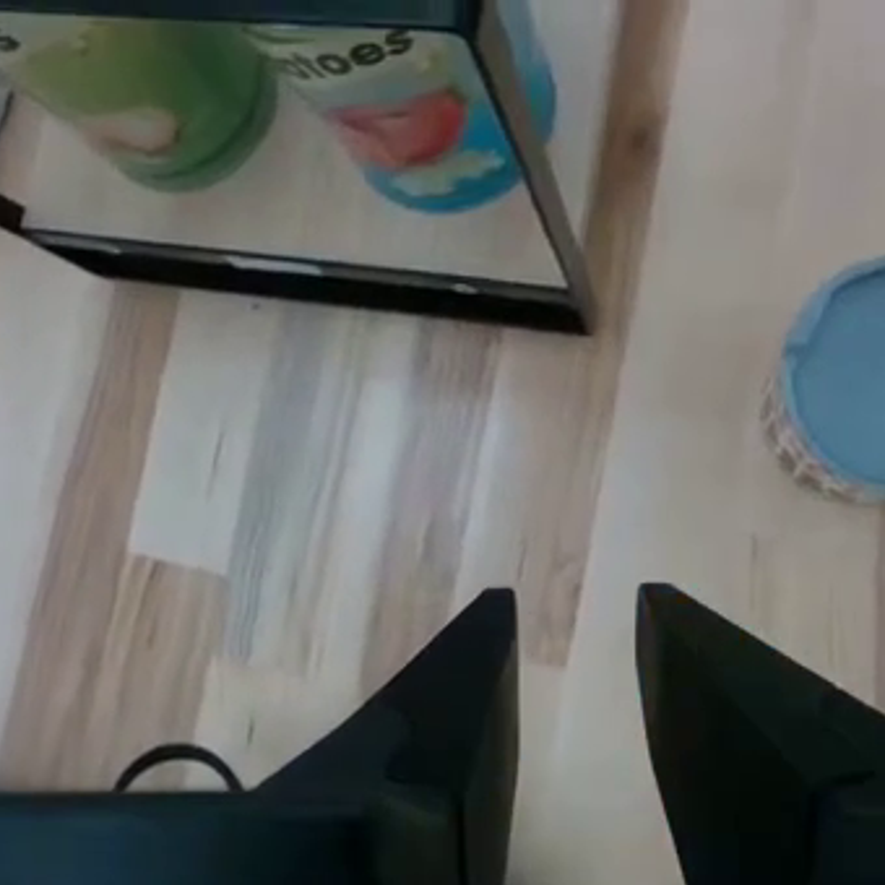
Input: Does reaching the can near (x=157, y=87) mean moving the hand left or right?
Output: Left
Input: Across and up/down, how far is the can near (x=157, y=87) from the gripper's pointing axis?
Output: Left 4.1 in and up 3.1 in
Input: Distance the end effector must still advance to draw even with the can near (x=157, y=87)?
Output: 6.2 in
